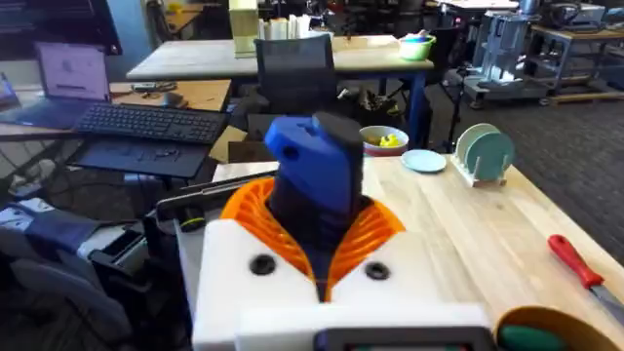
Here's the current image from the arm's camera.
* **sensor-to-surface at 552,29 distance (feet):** 10.3
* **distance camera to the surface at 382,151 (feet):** 3.2
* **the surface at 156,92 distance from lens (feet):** 5.5
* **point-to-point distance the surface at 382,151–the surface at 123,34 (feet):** 6.8
